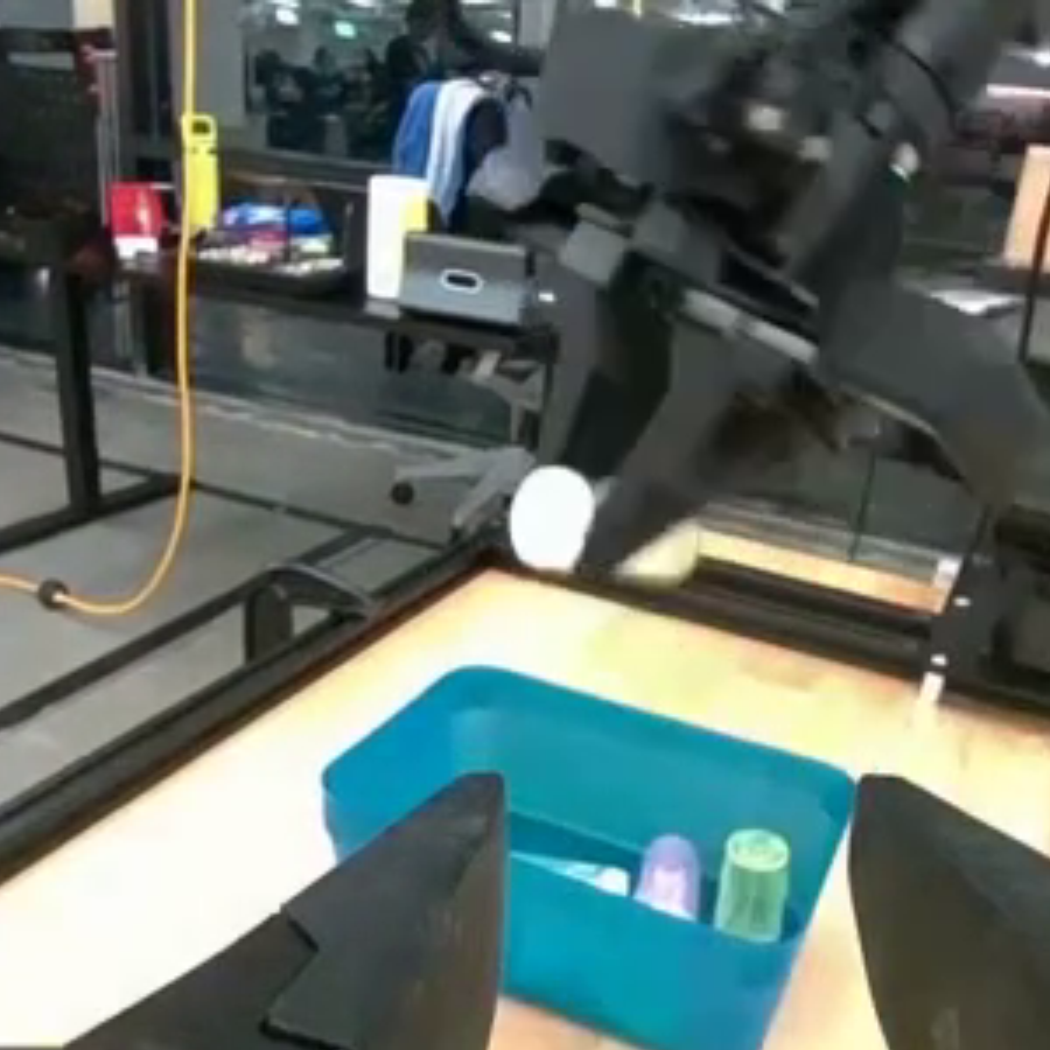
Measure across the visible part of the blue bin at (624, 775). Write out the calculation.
Real span ≈ 19.8 cm
Edges: (341, 757), (803, 932)
Span in the image = √((803 - 341)² + (932 - 757)²) = 494 px
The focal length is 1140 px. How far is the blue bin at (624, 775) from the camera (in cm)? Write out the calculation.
Depth = focal length · real span / span in the image = 1140 · 19.8 / 494 = 45.7 cm
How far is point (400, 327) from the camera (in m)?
2.308
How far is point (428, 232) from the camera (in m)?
2.296
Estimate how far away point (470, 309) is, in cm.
229.9
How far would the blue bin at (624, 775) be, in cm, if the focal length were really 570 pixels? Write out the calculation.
Depth = focal length · real span / span in the image = 570 · 19.8 / 494 = 22.8 cm
